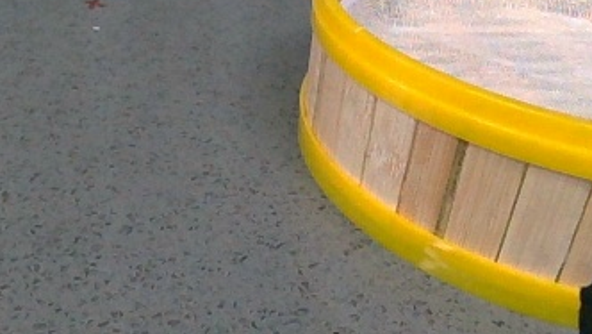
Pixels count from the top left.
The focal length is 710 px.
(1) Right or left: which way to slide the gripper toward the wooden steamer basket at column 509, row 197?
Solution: right
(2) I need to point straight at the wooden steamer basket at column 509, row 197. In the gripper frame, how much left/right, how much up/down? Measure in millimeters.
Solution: right: 78 millimeters, down: 44 millimeters
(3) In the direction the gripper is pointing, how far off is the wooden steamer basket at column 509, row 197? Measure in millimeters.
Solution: 97 millimeters
